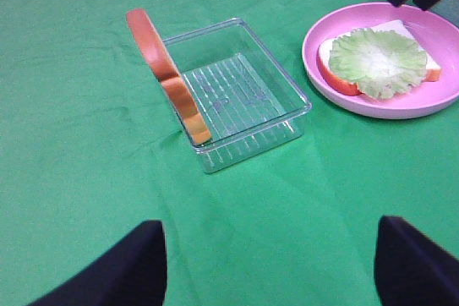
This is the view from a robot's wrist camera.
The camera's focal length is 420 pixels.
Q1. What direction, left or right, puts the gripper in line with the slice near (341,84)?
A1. right

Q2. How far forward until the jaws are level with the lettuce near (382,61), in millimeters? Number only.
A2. 406

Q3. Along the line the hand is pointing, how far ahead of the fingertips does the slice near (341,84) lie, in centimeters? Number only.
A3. 38.0

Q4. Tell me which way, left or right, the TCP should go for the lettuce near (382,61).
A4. right

